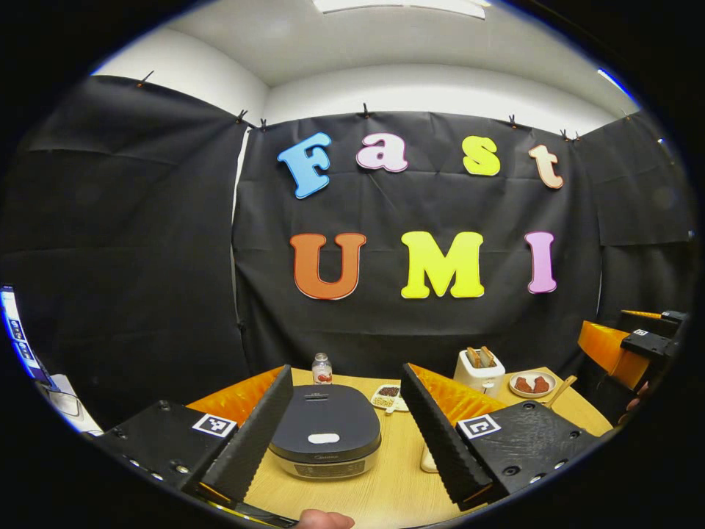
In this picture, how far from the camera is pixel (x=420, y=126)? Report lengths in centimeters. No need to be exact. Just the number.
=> 89
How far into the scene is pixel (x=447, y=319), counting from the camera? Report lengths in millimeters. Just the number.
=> 835
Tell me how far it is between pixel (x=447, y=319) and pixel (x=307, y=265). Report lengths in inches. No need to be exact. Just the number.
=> 24
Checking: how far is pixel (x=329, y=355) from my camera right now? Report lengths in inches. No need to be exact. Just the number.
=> 35
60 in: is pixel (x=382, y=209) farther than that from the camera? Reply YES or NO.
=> NO.
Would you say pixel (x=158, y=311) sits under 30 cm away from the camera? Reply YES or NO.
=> NO.
